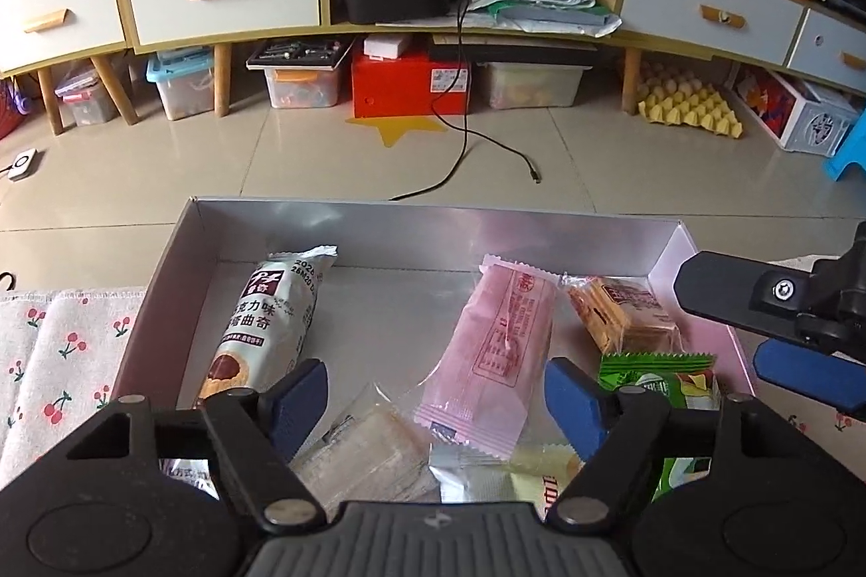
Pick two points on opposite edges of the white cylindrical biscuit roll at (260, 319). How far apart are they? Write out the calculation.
True size ≈ 3.2 cm
Edge pixels: (234, 309), (306, 338)
Size in the image = √((306 - 234)² + (338 - 309)²) = 78 px
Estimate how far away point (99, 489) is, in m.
0.054
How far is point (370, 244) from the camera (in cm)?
23.9
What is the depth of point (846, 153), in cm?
90.6
